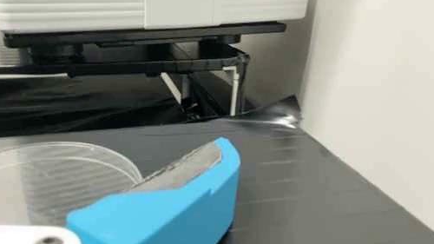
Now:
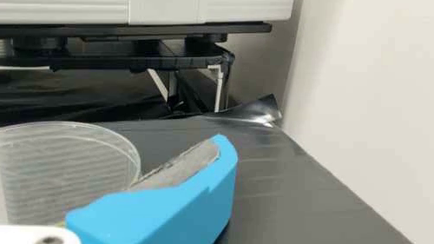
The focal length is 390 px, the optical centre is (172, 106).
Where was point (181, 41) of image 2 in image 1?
[195, 43]
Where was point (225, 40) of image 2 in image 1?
[238, 41]
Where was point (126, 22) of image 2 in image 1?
[142, 26]
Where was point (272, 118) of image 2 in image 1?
[294, 119]
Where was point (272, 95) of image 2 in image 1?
[293, 97]
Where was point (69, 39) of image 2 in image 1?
[85, 46]
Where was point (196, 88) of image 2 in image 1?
[210, 90]
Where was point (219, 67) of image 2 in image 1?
[234, 68]
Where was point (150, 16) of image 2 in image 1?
[165, 20]
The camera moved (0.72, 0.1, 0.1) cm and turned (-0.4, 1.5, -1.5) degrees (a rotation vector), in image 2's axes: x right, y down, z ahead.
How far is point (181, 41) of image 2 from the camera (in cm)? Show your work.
In image 1: (195, 43)
Lens distortion: small
Without the rotation = (195, 43) rotated by (0.4, -1.5, 1.5) degrees = (186, 41)
Disparity in x = 186 - 181 = 5 px, too small to triangulate
Depth ≈ 50.1 cm
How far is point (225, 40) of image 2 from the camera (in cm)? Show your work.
In image 1: (238, 41)
Lens distortion: small
Without the rotation = (238, 41) rotated by (0.4, -1.5, 1.5) degrees = (229, 40)
Disparity in x = 229 - 225 = 4 px, too small to triangulate
Depth ≈ 52.6 cm
